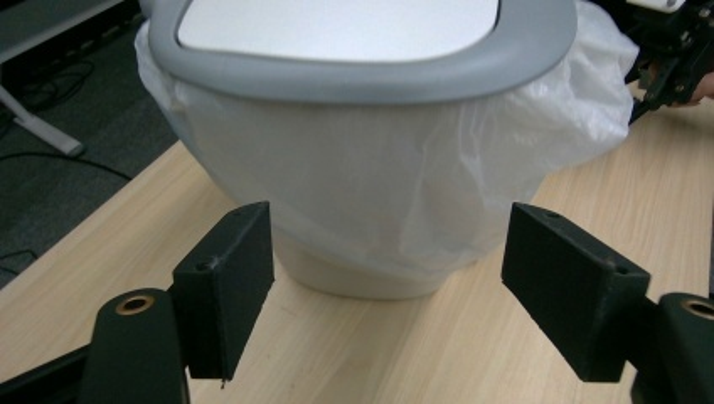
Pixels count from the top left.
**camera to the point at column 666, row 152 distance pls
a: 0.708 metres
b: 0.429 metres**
b

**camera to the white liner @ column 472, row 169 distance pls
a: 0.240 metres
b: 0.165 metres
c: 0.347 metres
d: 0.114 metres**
b

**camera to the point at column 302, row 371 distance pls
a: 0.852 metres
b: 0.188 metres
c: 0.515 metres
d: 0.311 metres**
d

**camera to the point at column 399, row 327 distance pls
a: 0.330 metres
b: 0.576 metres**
a

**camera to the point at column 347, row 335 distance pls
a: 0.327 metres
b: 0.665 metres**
a

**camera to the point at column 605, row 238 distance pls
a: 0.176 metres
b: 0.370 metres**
b

